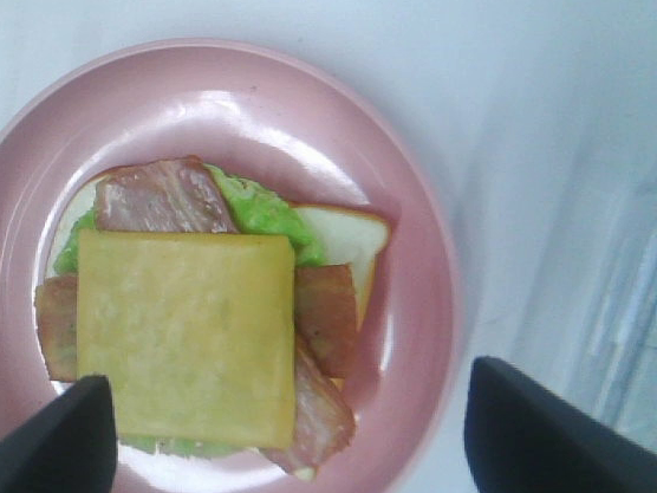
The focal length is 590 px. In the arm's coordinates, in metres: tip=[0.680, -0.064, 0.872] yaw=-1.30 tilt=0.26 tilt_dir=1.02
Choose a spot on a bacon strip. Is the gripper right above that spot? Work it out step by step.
Bacon strip: at (162, 194)
Spot straight below the gripper: (320, 296)
Offset right in the picture ≈ -0.061 m
Offset up in the picture ≈ 0.035 m
Picture right, in the arm's axes = (cos(yaw), sin(yaw)) = (cos(-1.30), sin(-1.30)) = (0.267, -0.964)
Picture up, in the arm's axes = (-sin(yaw), cos(yaw)) = (0.964, 0.267)
Move = offset right · picture right + offset up · picture up = -0.061 · (0.267, -0.964) + 0.035 · (0.964, 0.267) = (0.017, 0.068) m
New position = tip + move = (0.680, -0.064) + (0.017, 0.068) = (0.697, 0.004) m
Distance to move = √(0.017² + 0.068²) = 0.070 m
Lined up (within 0.02 m)? 0.070 ≥ 0.02, so no
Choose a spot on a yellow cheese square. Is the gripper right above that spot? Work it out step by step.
Yellow cheese square: at (186, 324)
Spot straight below the gripper: (320, 296)
Offset right in the picture ≈ -0.049 m
Offset up in the picture ≈ -0.012 m
Picture right, in the arm's axes = (cos(yaw), sin(yaw)) = (cos(-1.30), sin(-1.30)) = (0.267, -0.964)
Picture up, in the arm's axes = (-sin(yaw), cos(yaw)) = (0.964, 0.267)
Move = offset right · picture right + offset up · picture up = -0.049 · (0.267, -0.964) + (-0.012) · (0.964, 0.267) = (-0.025, 0.044) m
New position = tip + move = (0.680, -0.064) + (-0.025, 0.044) = (0.655, -0.020) m
Distance to move = √((-0.025)² + 0.044²) = 0.051 m
Lined up (within 0.02 m)? 0.051 ≥ 0.02, so no
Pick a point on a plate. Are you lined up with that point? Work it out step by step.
Plate: at (257, 111)
Spot straight below the gripper: (320, 296)
Offset right in the picture ≈ -0.030 m
Offset up in the picture ≈ 0.067 m
Picture right, in the arm's axes = (cos(yaw), sin(yaw)) = (cos(-1.30), sin(-1.30)) = (0.267, -0.964)
Picture up, in the arm's axes = (-sin(yaw), cos(yaw)) = (0.964, 0.267)
Move = offset right · picture right + offset up · picture up = -0.030 · (0.267, -0.964) + 0.067 · (0.964, 0.267) = (0.057, 0.047) m
New position = tip + move = (0.680, -0.064) + (0.057, 0.047) = (0.737, -0.017) m
Distance to move = √(0.057² + 0.047²) = 0.074 m
Lined up (within 0.02 m)? 0.074 ≥ 0.02, so no
